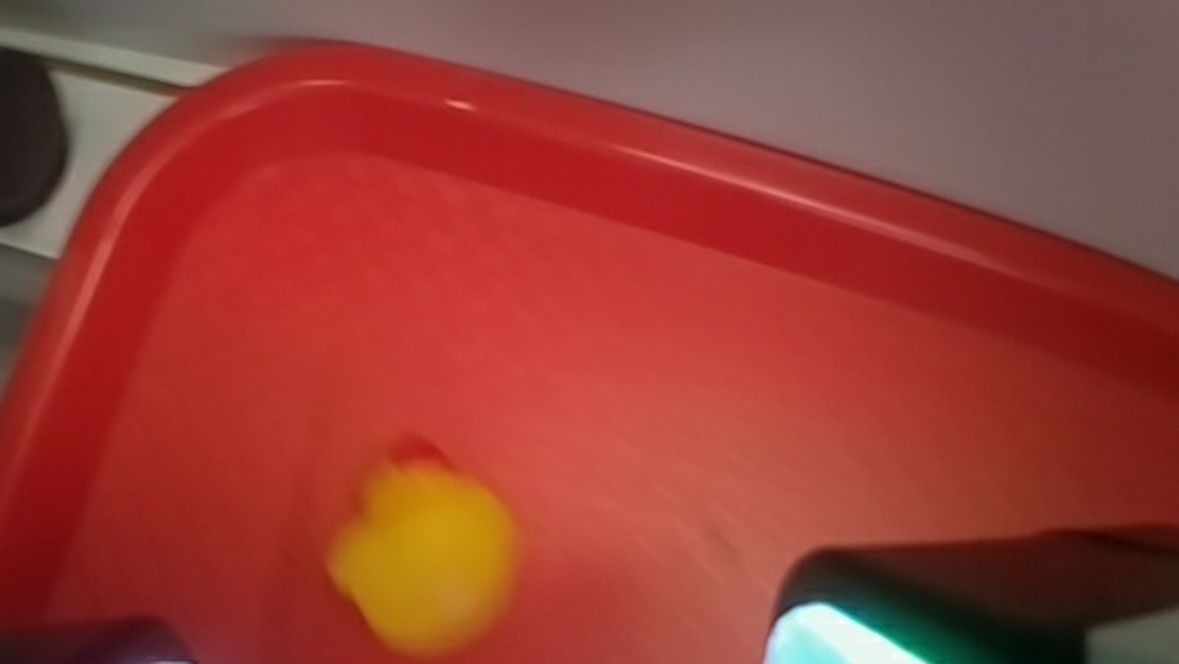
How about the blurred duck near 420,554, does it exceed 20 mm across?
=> Yes.
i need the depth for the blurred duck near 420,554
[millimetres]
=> ~129 mm.
